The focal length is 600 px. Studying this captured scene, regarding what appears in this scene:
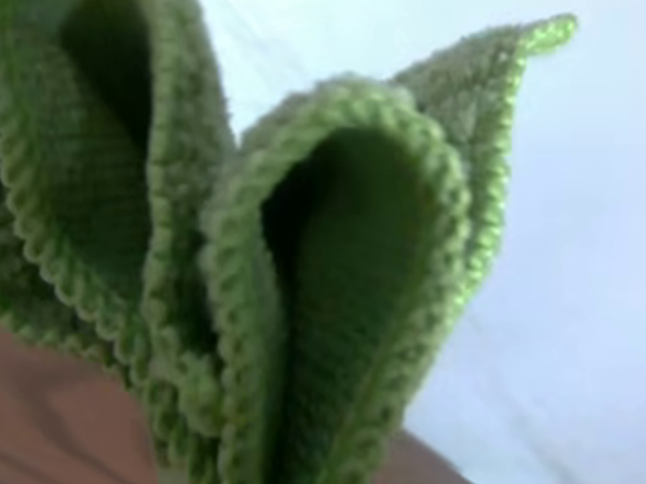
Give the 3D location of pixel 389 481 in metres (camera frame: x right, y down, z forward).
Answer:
(0.076, 0.280, 0.700)

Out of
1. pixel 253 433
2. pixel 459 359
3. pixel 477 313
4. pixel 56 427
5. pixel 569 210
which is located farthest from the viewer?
pixel 459 359

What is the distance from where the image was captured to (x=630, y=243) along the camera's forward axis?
425mm

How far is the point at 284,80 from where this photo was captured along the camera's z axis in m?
0.307

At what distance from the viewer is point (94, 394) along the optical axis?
1.136 ft

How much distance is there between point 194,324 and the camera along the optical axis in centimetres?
6.5

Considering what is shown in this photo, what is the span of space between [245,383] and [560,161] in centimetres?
33.2

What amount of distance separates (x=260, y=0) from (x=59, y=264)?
0.228 metres

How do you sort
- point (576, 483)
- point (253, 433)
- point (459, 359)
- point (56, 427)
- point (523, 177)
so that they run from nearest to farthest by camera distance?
point (253, 433)
point (56, 427)
point (523, 177)
point (459, 359)
point (576, 483)

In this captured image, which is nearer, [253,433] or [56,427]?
[253,433]

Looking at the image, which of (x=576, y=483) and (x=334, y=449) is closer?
(x=334, y=449)

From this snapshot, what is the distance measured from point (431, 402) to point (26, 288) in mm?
695

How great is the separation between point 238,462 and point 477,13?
25.5 cm

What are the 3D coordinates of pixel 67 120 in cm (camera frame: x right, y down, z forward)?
(-3.3, -1.6, 7.5)

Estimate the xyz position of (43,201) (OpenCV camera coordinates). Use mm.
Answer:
(-35, -5, 72)

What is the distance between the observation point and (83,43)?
78 millimetres

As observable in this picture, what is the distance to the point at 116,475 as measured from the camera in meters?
0.350

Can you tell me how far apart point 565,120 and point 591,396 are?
46.9 centimetres

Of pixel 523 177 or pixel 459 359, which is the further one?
pixel 459 359

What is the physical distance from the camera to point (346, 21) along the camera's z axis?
278 mm

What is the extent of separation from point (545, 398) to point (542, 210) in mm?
384

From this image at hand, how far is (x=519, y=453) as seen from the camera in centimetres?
90.9

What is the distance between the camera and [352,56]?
0.966 feet
